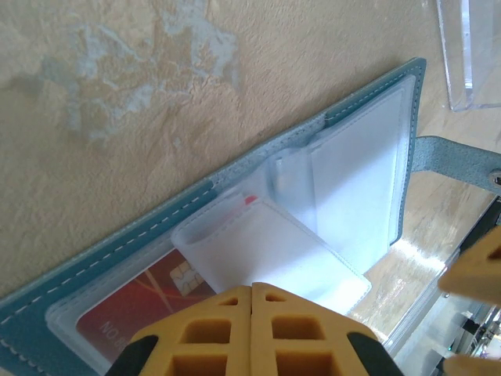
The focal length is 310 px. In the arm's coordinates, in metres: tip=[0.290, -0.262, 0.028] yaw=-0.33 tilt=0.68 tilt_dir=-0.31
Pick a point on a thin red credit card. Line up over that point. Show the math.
Thin red credit card: pixel (148, 298)
Spot straight below the gripper: (225, 274)
Gap right in the picture ≈ -0.027 m
Gap up in the picture ≈ 0.012 m (as if seen from straight overhead; perspective puts the point's pixel below the landing spot)
Picture right, in the arm's axes = (cos(yaw), sin(yaw)) = (cos(-0.33), sin(-0.33)) = (0.946, -0.324)
Picture up, in the arm's axes = (-sin(yaw), cos(yaw)) = (0.324, 0.946)
Move = gap right × picture right + gap up × picture up = -0.027 × (0.946, -0.324) + 0.012 × (0.324, 0.946) = (-0.022, 0.020) m
New position = tip + move = (0.290, -0.262) + (-0.022, 0.020) = (0.268, -0.242) m
Length of the move = √((-0.022)² + 0.020²) = 0.030 m
Lined up before the move (within 0.02 m)? 0.030 ≥ 0.02, so no
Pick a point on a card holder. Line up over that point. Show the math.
Card holder: pixel (102, 262)
Spot straight below the gripper: (225, 274)
Gap right in the picture ≈ -0.035 m
Gap up in the picture ≈ 0.025 m
Picture right, in the arm's axes = (cos(yaw), sin(yaw)) = (cos(-0.33), sin(-0.33)) = (0.946, -0.324)
Picture up, in the arm's axes = (-sin(yaw), cos(yaw)) = (0.324, 0.946)
Move = gap right × picture right + gap up × picture up = -0.035 × (0.946, -0.324) + 0.025 × (0.324, 0.946) = (-0.025, 0.035) m
New position = tip + move = (0.290, -0.262) + (-0.025, 0.035) = (0.265, -0.227) m
Length of the move = √((-0.025)² + 0.035²) = 0.043 m
Lined up before the move (within 0.02 m)? 0.043 ≥ 0.02, so no
